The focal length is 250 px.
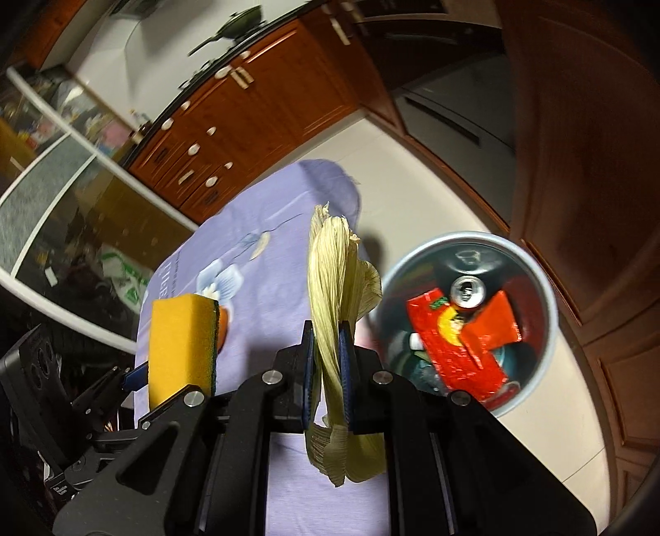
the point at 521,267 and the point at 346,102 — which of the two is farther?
the point at 346,102

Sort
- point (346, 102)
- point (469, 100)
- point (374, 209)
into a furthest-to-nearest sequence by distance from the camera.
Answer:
point (346, 102), point (374, 209), point (469, 100)

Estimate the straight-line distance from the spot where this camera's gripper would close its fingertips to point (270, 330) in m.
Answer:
0.192

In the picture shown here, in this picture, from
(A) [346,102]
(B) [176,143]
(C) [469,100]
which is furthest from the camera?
(A) [346,102]

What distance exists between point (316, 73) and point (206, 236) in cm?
107.6

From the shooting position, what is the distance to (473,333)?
0.302m

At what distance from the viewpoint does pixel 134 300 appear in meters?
1.130

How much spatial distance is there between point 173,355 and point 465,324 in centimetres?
35.5

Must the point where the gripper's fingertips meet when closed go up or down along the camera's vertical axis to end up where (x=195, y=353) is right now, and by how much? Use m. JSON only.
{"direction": "down", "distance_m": 0.024}

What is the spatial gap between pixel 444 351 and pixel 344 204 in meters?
0.345

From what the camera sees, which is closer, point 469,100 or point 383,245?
point 469,100

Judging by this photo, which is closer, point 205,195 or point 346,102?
point 346,102

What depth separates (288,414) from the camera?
65 mm

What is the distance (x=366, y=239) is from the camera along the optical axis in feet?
3.053

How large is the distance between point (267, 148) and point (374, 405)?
4.816ft

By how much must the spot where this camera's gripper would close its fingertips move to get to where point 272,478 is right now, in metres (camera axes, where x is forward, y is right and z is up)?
(0.075, -0.061, -0.201)

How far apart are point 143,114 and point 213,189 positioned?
88.5cm

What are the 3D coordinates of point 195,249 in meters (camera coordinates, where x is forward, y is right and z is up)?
(0.525, -0.300, 0.039)

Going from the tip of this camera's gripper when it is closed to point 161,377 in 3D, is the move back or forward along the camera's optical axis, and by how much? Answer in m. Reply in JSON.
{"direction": "forward", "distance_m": 0.022}

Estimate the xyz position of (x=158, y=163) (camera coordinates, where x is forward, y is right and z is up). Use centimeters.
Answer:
(112.5, -95.4, 58.2)

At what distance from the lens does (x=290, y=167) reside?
0.465 meters

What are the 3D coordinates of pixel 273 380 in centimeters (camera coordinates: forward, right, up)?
(7.5, -1.7, -3.7)

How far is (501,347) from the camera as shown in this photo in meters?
0.296

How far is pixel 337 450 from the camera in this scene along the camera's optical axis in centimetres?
9.0

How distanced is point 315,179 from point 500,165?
0.407 metres

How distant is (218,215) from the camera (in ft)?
1.748

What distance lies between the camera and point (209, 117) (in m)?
1.050
